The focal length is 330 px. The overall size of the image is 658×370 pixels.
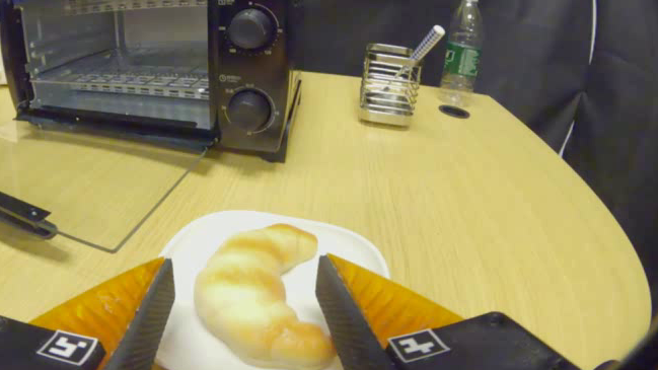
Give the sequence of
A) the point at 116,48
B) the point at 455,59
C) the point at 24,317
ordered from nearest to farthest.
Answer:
the point at 24,317, the point at 116,48, the point at 455,59

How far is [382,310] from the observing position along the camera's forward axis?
0.361 ft

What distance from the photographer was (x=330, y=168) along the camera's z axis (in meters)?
0.322

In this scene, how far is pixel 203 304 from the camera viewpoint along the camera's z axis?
5.33 inches

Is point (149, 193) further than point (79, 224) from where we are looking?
Yes

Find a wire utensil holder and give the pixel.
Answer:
[388, 86]

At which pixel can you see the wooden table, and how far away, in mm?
[463,220], 270 mm

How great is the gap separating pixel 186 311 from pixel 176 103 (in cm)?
25.4

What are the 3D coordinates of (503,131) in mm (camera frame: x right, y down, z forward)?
(287, -81, 466)

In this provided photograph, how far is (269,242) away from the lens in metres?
0.174

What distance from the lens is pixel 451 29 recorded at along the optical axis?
0.481 m

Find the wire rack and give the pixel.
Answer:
[128,80]

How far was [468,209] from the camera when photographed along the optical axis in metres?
0.284

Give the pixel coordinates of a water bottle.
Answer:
(463, 49)

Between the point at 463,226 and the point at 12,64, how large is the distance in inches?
20.15

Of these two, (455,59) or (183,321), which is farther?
(455,59)

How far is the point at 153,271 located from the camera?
12.4 centimetres

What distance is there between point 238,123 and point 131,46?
11.42 inches

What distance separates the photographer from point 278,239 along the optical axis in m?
0.182

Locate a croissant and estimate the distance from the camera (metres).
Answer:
[254, 307], 0.133 metres

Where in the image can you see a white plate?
[337, 247]

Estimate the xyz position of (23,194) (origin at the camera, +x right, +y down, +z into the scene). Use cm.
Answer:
(-26.3, 2.3, 19.6)

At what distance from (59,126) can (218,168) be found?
0.227 m
